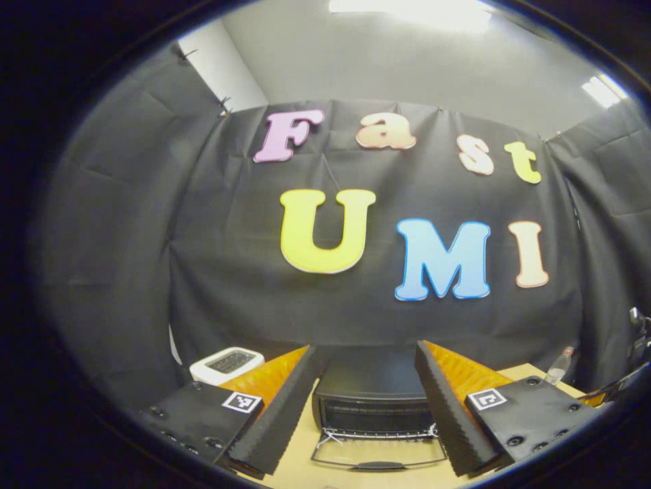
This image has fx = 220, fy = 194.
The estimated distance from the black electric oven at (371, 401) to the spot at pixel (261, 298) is 21.1 in.
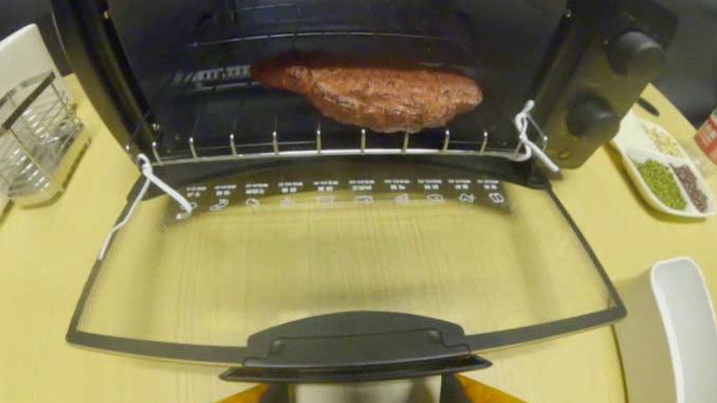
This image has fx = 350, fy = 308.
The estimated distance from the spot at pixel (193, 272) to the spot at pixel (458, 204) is 7.1 in.
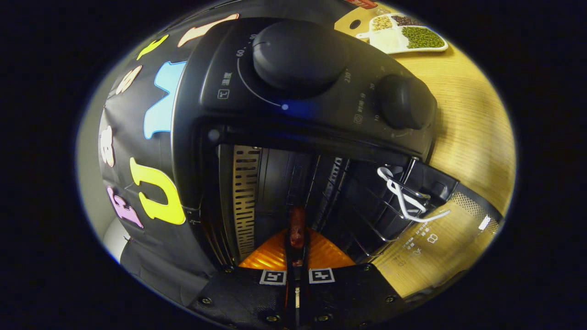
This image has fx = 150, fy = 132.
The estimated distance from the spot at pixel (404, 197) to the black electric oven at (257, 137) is 3.6 in.
